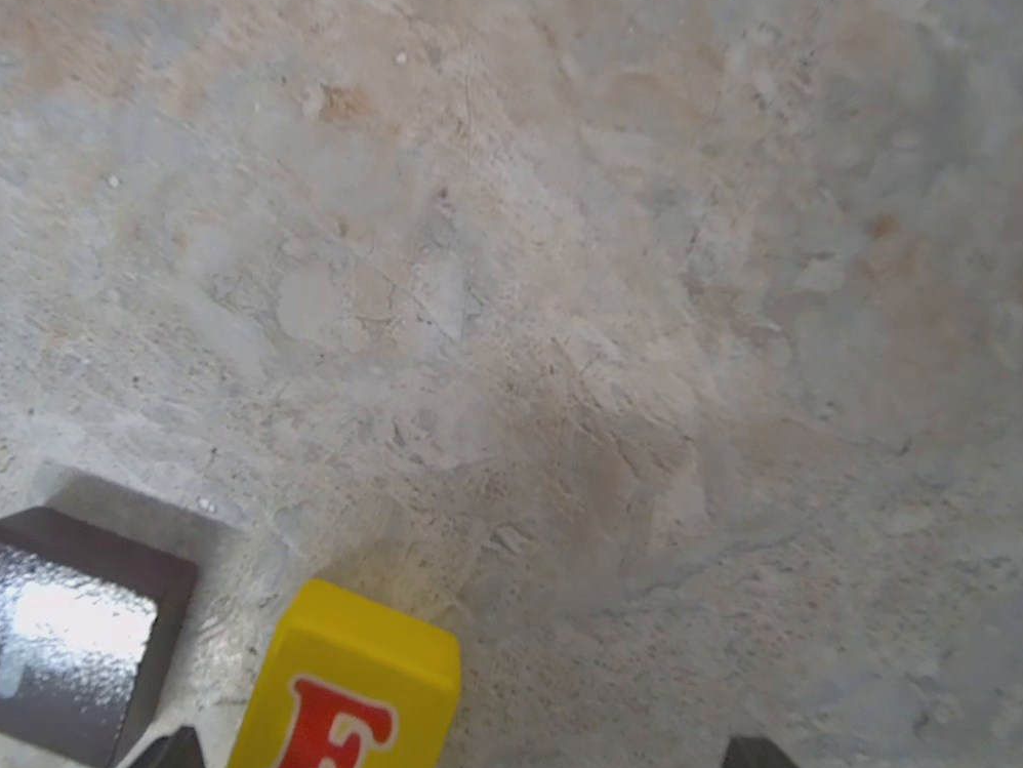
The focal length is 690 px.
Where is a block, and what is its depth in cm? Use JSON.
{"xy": [349, 715], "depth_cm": 10.4}
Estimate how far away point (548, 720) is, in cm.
12.3
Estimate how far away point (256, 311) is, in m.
0.12
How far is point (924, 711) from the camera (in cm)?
12.2
